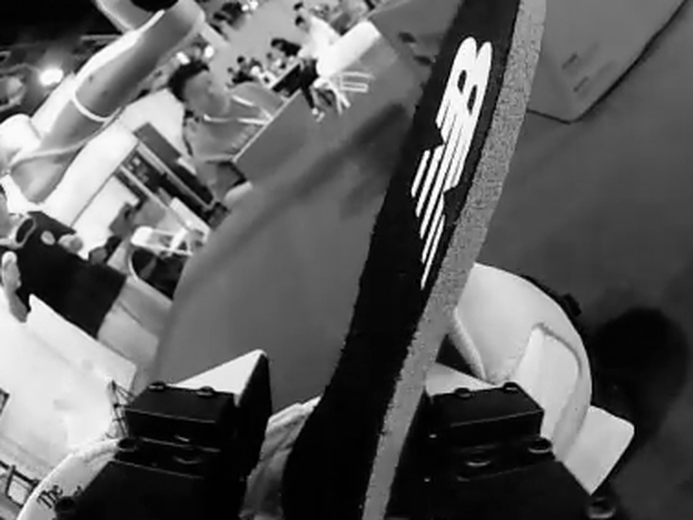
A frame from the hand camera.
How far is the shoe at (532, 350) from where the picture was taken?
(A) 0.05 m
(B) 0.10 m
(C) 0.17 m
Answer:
(B) 0.10 m
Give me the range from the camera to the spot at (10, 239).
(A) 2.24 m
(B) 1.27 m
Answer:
(B) 1.27 m
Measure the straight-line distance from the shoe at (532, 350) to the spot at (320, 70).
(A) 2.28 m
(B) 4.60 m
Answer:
(A) 2.28 m
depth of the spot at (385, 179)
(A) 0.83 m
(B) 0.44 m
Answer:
(B) 0.44 m
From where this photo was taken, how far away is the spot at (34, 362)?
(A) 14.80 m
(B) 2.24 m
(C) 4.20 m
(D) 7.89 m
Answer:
(B) 2.24 m
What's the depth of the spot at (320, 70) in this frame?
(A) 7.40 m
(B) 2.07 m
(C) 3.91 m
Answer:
(B) 2.07 m
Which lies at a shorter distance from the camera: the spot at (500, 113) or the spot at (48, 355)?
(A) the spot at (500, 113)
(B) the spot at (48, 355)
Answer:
(A) the spot at (500, 113)
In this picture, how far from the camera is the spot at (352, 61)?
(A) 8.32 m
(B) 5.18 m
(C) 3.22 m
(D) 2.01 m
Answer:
(D) 2.01 m
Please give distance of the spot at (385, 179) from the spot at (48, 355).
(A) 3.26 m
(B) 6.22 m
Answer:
(A) 3.26 m
